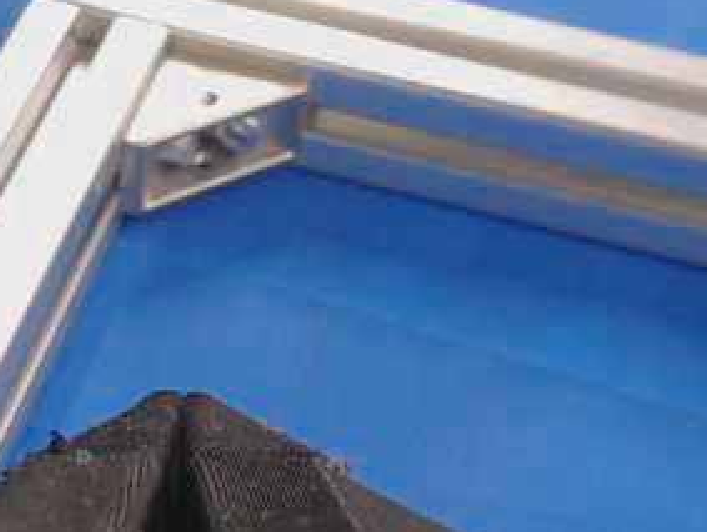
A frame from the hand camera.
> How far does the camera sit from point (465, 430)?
Around 29.2 centimetres
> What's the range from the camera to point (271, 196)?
Around 32.9 centimetres
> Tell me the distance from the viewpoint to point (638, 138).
Around 31.1 centimetres
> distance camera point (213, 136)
Around 31.7 centimetres
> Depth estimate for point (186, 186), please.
Around 32.1 centimetres
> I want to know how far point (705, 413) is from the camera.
Around 30.3 centimetres
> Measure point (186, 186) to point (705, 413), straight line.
Around 10.9 centimetres
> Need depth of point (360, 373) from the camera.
Around 29.8 centimetres
